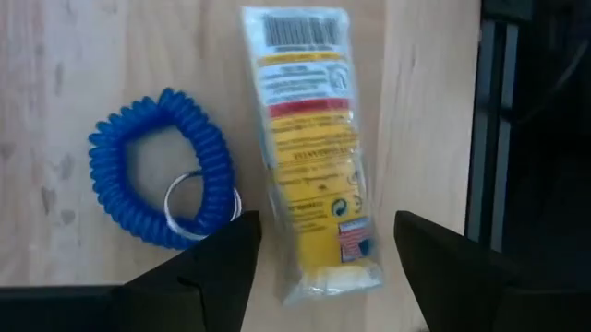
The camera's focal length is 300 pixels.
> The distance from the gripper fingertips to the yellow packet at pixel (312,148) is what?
3.1 centimetres.
